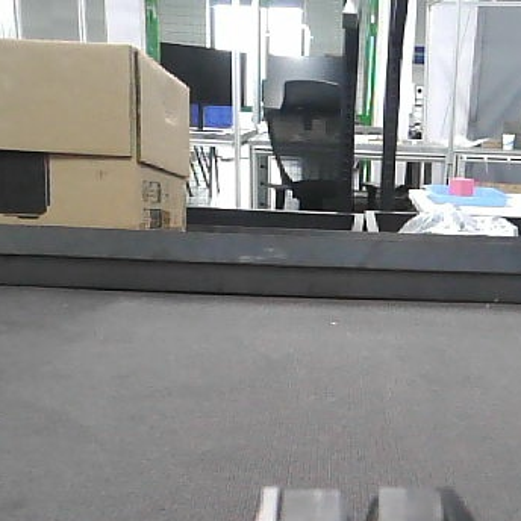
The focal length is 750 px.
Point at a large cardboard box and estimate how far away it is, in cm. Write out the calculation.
Location: (20, 132)
Endpoints: (27, 223), (34, 41)
Span in the image = √((34 - 27)² + (223 - 41)²) = 182 px
Physical span ≈ 21.1 cm
Distance from the camera = focal length · physical span / span in the image = 750 · 21.1 / 182 = 87.0 cm
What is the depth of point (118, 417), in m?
0.578
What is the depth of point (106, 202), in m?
0.905
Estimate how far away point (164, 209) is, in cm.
111.7
